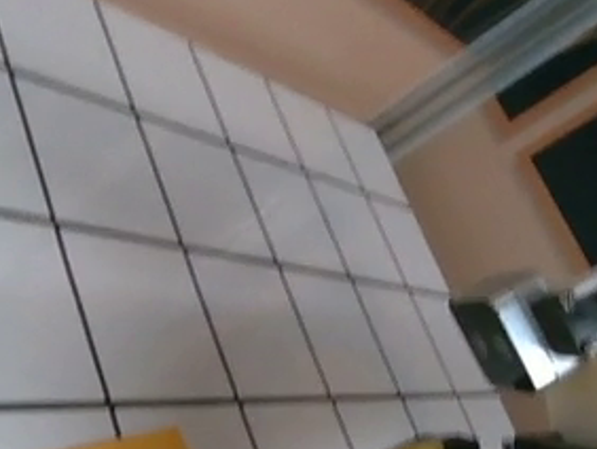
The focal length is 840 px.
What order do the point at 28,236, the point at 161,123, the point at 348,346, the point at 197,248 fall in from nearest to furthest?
the point at 28,236
the point at 197,248
the point at 161,123
the point at 348,346

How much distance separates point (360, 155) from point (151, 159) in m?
0.342

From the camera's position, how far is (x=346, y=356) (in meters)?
0.591

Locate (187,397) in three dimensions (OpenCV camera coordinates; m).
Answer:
(-0.058, 0.090, 0.428)

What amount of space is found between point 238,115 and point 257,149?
31mm

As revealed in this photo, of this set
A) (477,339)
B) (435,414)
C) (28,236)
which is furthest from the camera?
(435,414)

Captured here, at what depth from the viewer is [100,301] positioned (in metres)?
0.413

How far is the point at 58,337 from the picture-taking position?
376 mm

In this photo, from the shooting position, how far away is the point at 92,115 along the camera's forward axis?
498 millimetres

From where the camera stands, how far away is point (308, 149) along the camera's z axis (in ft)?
2.414

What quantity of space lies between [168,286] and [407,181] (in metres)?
0.524

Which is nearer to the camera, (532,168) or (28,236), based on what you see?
(28,236)

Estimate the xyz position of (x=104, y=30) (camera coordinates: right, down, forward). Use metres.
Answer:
(-0.130, -0.129, 0.566)

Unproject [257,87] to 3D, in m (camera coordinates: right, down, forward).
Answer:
(-0.036, -0.112, 0.717)

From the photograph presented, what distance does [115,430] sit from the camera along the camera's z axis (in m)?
0.372

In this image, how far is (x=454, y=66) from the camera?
0.905 m

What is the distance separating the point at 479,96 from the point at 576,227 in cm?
16.9

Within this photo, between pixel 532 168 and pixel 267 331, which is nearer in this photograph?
pixel 267 331

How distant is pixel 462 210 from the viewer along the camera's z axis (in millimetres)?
909

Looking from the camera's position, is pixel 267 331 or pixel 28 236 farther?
pixel 267 331

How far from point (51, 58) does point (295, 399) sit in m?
0.251

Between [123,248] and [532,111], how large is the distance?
0.559 meters

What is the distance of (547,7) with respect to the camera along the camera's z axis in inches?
34.23
